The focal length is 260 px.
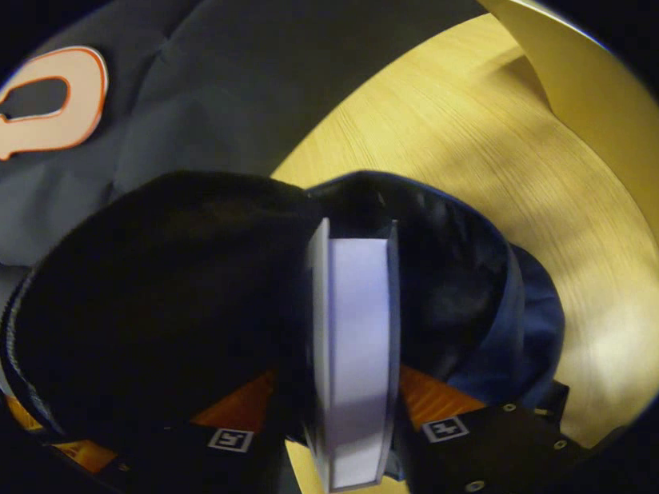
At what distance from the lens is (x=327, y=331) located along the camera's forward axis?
0.09 m

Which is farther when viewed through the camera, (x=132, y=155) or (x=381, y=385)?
(x=132, y=155)

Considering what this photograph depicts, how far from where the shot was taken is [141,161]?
332 millimetres

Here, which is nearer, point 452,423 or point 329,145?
point 452,423

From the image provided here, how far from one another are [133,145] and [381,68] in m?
0.44

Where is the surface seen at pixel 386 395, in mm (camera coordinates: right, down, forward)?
(25, 69, 87)

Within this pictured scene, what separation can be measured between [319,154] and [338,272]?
0.37 m

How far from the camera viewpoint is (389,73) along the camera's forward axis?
0.32 meters

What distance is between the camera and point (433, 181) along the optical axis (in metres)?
0.27

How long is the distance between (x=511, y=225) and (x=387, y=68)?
1.159ft

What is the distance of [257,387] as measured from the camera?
10.0 centimetres

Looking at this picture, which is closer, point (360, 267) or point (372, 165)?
point (360, 267)

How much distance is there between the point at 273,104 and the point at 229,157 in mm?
144

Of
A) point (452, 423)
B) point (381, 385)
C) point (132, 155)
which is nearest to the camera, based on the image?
point (452, 423)

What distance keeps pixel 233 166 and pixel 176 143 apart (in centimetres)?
13.2

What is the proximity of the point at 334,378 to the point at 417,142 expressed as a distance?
1.016 feet

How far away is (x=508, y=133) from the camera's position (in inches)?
7.85

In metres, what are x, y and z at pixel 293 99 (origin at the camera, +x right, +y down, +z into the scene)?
(-0.055, -0.267, 0.339)

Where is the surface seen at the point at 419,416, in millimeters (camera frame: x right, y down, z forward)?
(34, 70, 70)

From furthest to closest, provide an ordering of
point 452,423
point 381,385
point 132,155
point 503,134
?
1. point 132,155
2. point 503,134
3. point 381,385
4. point 452,423

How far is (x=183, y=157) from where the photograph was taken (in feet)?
1.21

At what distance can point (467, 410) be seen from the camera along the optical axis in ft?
0.23

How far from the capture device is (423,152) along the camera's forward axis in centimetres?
28.0
